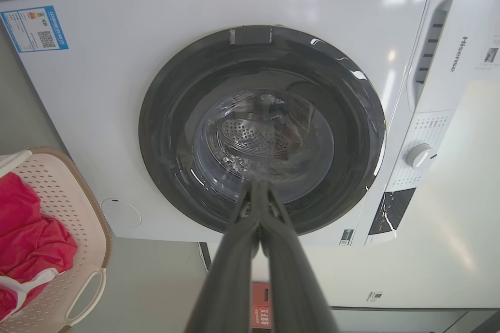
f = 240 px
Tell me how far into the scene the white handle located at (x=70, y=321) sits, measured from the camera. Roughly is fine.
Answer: Approximately 0.42 meters.
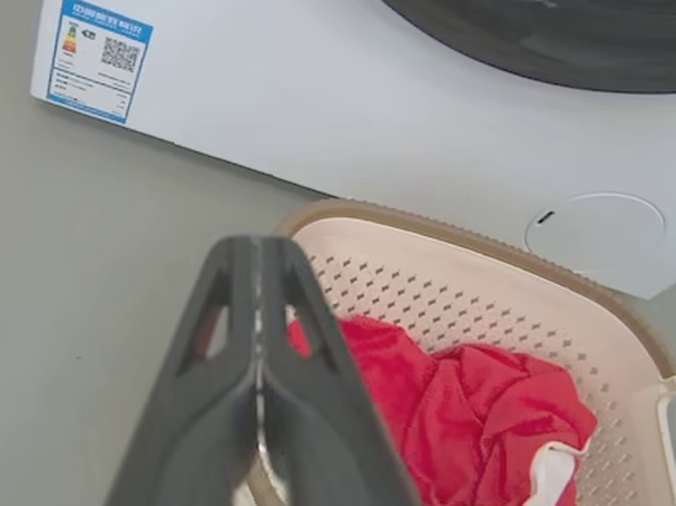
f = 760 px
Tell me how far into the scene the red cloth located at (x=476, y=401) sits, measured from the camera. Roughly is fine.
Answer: Approximately 0.56 meters.
